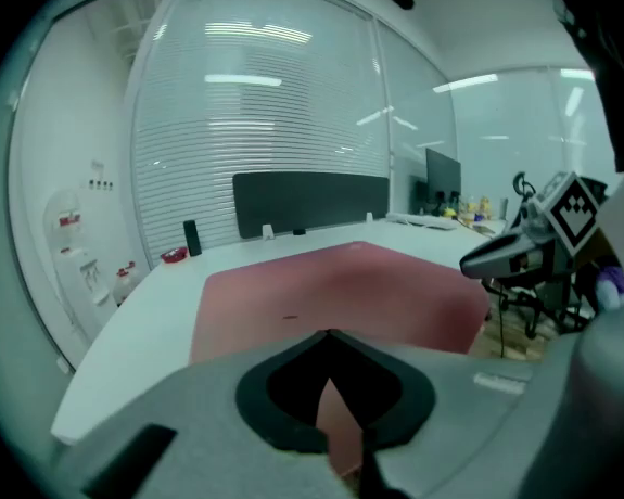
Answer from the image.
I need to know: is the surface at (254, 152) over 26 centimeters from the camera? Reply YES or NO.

YES

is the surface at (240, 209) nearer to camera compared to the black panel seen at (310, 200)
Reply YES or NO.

YES

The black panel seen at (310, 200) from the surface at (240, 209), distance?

28.0 centimeters

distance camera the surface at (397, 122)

80.1 centimeters

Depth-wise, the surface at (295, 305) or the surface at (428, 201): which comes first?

the surface at (295, 305)

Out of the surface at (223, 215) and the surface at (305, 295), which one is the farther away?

the surface at (223, 215)

